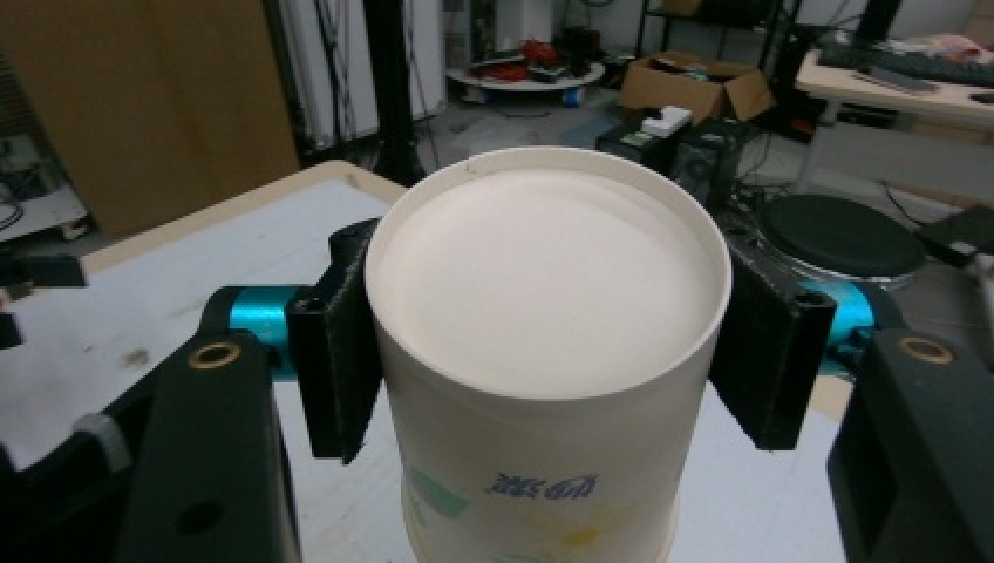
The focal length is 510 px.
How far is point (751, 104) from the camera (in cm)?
242.7
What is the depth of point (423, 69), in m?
2.608
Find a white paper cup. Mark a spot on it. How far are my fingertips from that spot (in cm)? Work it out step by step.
Where the fingertips would meet: pixel (537, 310), depth ≈ 11.2 cm
White paper cup: pixel (549, 268), depth ≈ 8.6 cm
Forward = object depth - fingertip depth = 8.6 - 11.2 = -2.6 cm
Right of the fingertips ≈ 0.0 cm
Down from the fingertips ≈ -0.9 cm
Distance = √(forward² + right² + down²) = √((-2.6)² + 0.0² + (-0.9)²) = 2.8 cm
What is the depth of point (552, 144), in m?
2.492
